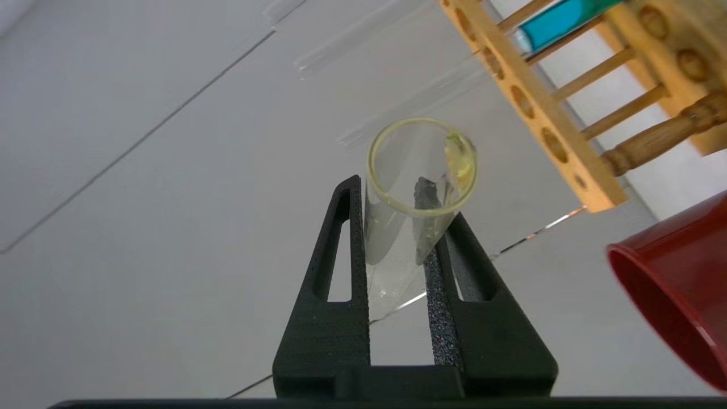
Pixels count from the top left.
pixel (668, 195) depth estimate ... 30.4 cm
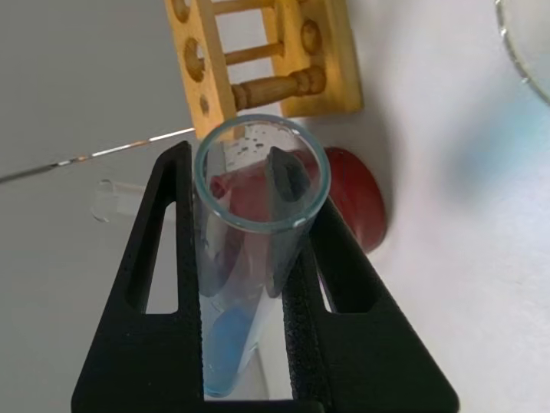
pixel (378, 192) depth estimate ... 29.2 cm
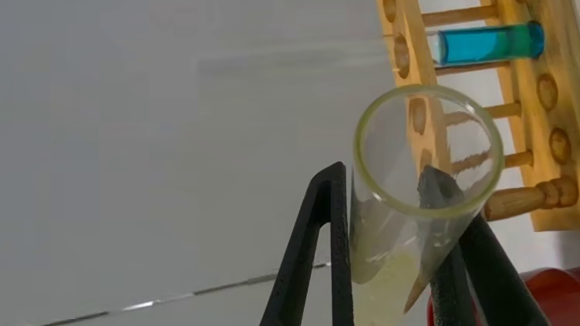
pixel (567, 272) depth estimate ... 24.3 cm
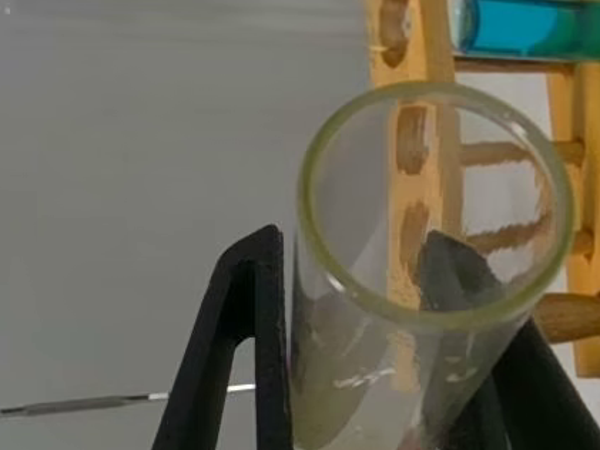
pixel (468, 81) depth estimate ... 39.7 cm
